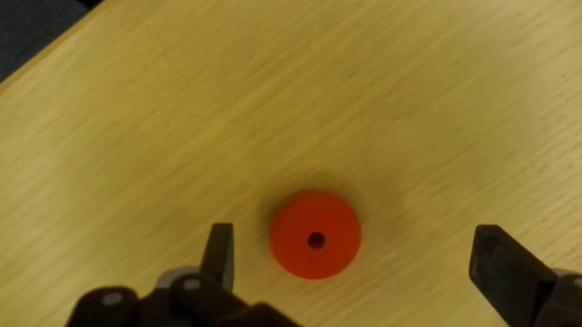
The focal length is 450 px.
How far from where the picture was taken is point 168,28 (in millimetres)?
168

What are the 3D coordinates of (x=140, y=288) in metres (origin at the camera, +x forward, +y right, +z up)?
(0.188, -0.065, -0.054)

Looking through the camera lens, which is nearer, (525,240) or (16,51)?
(525,240)

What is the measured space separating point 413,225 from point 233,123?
87mm

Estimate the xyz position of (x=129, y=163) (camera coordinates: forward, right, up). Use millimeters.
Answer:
(177, -65, 0)

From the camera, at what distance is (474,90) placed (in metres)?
0.181

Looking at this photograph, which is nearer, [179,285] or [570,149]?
[179,285]

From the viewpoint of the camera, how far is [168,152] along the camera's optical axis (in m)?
0.177

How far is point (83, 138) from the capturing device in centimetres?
17.4

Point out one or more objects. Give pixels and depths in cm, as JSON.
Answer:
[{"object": "round orange block", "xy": [315, 220], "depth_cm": 17.7}]

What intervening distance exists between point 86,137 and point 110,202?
0.028 metres

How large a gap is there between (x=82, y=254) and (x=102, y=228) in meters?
0.015

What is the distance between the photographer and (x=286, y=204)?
0.180m

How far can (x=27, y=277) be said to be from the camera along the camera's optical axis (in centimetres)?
18.3

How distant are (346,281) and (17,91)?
6.04 inches

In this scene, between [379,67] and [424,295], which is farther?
[424,295]

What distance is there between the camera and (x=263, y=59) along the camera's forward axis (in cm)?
17.2

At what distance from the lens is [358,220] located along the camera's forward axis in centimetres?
18.2
